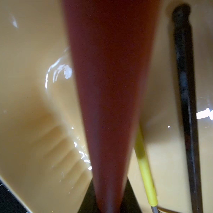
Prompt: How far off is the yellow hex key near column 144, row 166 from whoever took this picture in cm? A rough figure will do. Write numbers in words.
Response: eleven centimetres

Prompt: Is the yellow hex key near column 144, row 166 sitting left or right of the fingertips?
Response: right

